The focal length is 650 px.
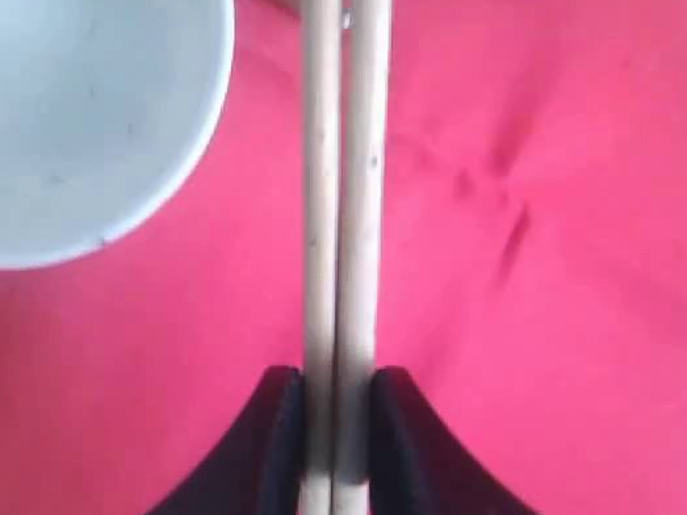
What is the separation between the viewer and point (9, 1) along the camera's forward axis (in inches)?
8.45

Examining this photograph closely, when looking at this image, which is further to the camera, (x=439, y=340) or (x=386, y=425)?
(x=439, y=340)

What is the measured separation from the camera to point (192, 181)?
23.1 centimetres

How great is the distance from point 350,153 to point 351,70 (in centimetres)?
1.2

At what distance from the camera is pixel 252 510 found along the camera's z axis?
73 millimetres

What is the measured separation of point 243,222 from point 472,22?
109 millimetres

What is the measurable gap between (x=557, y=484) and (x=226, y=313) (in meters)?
0.14

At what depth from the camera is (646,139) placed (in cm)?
23.8

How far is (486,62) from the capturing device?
232 millimetres

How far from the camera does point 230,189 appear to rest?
232 mm

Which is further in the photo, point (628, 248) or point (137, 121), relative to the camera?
point (628, 248)

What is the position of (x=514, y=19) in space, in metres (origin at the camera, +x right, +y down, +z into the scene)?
(0.061, -0.085, 0.230)

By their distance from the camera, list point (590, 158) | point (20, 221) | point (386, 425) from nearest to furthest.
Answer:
point (386, 425) < point (20, 221) < point (590, 158)

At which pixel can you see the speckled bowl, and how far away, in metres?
(46, 89), 0.221 metres

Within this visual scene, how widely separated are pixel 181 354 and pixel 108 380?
0.03 metres

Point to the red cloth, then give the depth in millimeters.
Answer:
[572, 275], 244 millimeters

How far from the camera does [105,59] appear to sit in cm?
21.9

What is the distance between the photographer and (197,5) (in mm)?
185

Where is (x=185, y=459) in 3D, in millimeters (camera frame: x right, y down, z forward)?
(-59, 75, 243)
